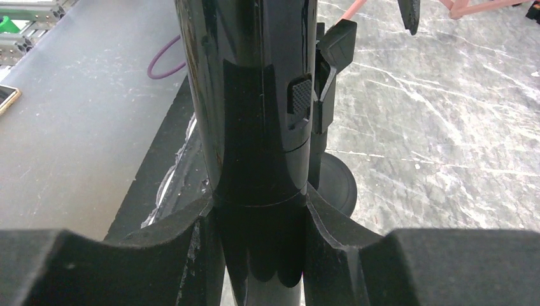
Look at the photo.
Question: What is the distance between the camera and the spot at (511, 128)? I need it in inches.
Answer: 14.6

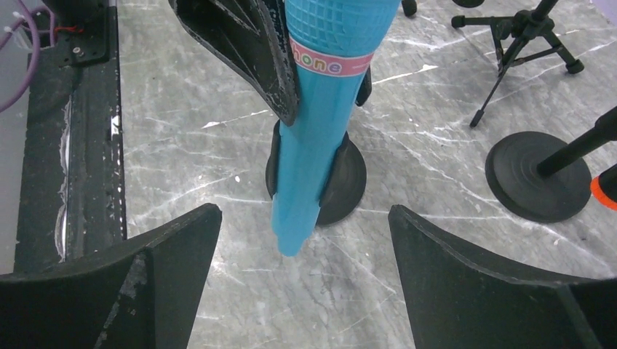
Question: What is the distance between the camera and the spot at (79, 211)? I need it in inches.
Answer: 14.3

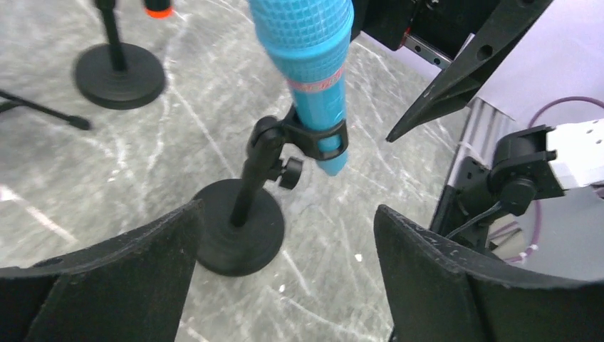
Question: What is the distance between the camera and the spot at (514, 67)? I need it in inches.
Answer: 22.8

